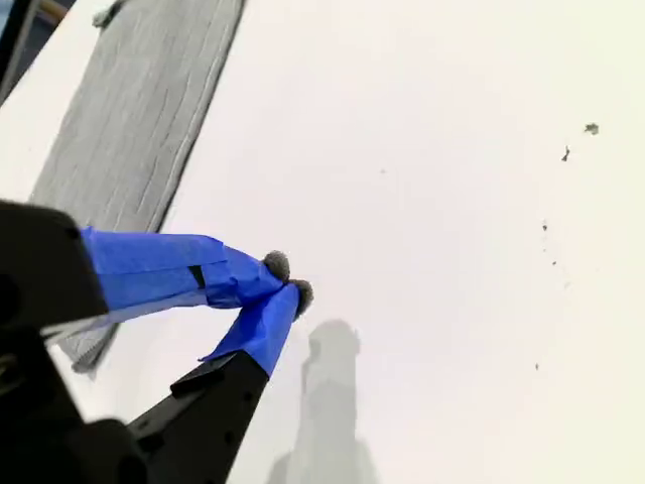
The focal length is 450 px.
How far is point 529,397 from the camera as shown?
0.392 ft

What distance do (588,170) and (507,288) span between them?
0.130 ft

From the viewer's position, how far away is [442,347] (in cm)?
14.0

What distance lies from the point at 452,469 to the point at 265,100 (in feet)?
0.670

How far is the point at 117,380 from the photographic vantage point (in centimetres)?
25.0

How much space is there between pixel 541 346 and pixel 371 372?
56mm

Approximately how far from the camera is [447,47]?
0.589ft

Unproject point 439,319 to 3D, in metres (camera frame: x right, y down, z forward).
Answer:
(0.036, 0.025, 0.144)

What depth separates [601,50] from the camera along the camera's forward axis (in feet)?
0.446

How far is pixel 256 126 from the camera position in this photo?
254 mm

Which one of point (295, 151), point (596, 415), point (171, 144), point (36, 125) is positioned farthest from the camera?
point (36, 125)

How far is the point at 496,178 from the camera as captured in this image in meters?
0.146

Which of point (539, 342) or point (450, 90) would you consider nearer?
point (539, 342)

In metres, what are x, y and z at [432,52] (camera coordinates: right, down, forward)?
(0.043, -0.076, 0.184)

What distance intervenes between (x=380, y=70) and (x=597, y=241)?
122mm

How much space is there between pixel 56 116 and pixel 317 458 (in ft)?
1.661

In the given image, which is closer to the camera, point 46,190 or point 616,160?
point 616,160

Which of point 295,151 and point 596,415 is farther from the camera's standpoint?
point 295,151

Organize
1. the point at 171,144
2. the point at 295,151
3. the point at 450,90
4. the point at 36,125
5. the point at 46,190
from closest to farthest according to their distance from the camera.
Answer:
the point at 450,90 < the point at 295,151 < the point at 171,144 < the point at 46,190 < the point at 36,125

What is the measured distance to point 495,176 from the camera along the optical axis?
5.78 inches

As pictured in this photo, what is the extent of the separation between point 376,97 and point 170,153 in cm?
15.8

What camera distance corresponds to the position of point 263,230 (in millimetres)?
221

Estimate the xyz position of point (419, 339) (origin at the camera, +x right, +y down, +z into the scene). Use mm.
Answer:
(30, 31, 146)
